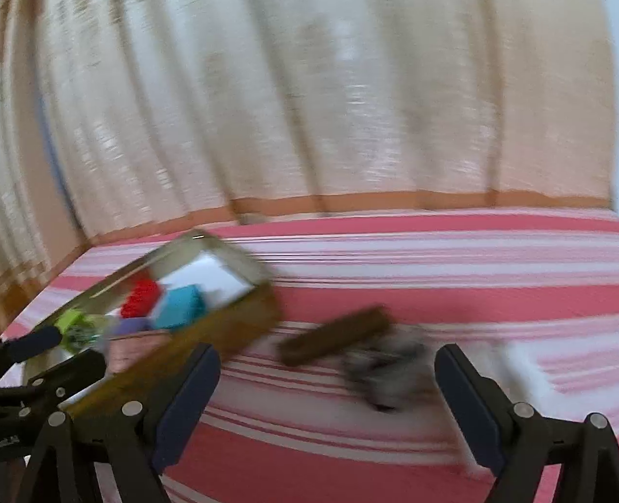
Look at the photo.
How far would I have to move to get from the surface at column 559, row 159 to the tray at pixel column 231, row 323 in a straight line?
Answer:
484 mm
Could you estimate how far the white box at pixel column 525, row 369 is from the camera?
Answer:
162 mm
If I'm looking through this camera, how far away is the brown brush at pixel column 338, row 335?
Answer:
222 mm
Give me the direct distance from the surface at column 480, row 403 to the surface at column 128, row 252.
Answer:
629 mm
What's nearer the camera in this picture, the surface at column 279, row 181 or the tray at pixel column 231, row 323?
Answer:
the tray at pixel column 231, row 323
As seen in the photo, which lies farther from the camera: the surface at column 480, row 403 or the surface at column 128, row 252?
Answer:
the surface at column 128, row 252
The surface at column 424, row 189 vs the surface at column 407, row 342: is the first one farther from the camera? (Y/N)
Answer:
Y
